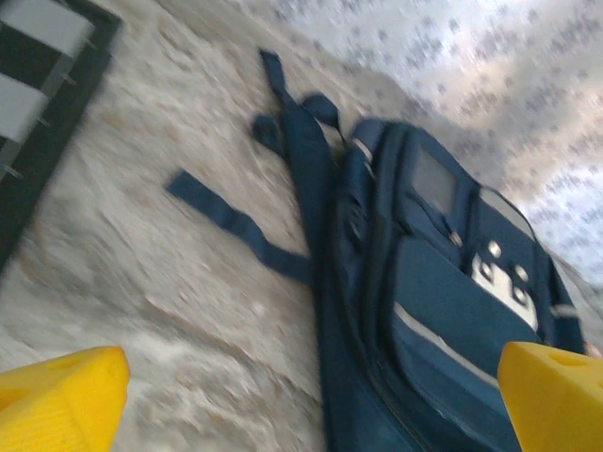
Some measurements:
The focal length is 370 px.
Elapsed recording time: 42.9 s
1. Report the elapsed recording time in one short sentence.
The elapsed recording time is 42.9 s.
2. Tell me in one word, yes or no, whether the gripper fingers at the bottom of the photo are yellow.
Yes
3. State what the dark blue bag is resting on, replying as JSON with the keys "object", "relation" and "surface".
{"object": "dark blue bag", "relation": "on", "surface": "beige and grey marbled floor"}
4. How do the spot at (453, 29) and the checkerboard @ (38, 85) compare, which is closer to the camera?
The checkerboard @ (38, 85).
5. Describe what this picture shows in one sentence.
A dark blue backpack with its straps spread out lies on a marbled floor beside a pale patterned fabric, with part of a black and white checkered board at the upper left and two yellow gripper fingers at the bottom.
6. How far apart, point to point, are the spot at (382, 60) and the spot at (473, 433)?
About 447 mm.
